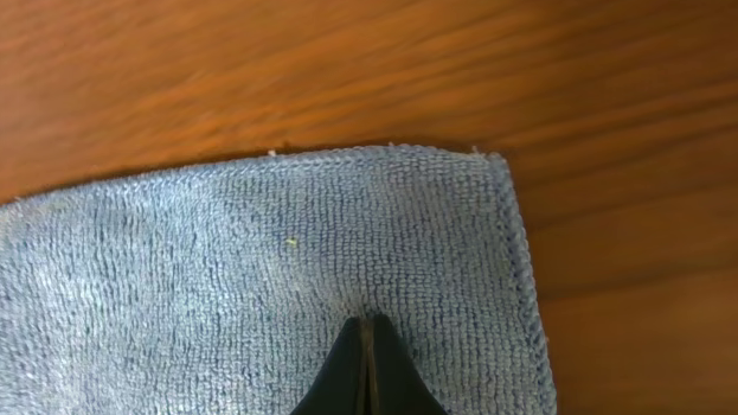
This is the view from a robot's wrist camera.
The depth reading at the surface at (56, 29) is 13.0 centimetres.
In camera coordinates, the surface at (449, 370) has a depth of 9.2 centimetres.
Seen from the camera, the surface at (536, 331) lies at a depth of 9.0 centimetres.
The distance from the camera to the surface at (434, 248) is 9.6 centimetres.
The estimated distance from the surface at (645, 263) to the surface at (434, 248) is 4.8 centimetres.
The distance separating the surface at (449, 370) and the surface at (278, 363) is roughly 4.4 centimetres.
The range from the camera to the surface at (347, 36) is 10.8 centimetres.
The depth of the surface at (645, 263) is 8.8 centimetres.
